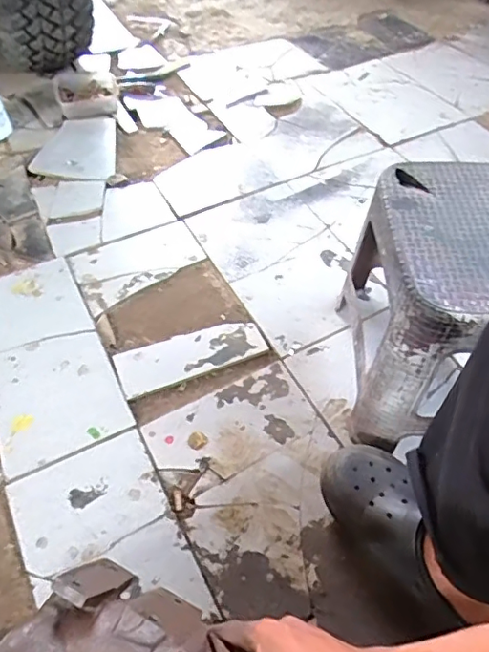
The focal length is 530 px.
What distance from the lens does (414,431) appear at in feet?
2.374

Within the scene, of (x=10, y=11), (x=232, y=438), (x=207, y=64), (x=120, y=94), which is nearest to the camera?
(x=232, y=438)

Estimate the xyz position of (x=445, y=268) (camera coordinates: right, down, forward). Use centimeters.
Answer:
(23.2, -6.7, 60.9)

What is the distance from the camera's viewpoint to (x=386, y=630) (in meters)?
0.651

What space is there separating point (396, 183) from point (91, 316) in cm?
55.6

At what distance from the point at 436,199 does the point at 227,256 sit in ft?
1.478

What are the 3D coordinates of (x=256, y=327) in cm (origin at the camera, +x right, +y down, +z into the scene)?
(2.1, 0.2, 92.6)

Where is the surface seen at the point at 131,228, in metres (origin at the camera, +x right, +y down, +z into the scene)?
(-0.227, -0.197, 1.067)

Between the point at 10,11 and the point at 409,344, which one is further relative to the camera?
the point at 10,11

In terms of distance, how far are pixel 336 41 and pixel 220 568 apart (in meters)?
1.511

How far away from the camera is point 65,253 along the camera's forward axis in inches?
40.49

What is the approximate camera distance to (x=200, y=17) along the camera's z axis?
5.554ft

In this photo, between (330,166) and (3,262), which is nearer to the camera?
(3,262)

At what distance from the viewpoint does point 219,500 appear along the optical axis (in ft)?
2.469

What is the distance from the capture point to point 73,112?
1313mm

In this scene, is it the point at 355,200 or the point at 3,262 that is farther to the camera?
the point at 355,200

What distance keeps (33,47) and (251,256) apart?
0.758 meters

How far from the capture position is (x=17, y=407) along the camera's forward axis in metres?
0.831

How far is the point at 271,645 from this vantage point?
1.366 ft

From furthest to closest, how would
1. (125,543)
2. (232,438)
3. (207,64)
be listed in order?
(207,64) > (232,438) > (125,543)

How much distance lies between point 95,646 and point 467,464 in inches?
14.13

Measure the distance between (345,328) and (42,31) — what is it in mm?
976

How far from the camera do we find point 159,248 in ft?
3.428
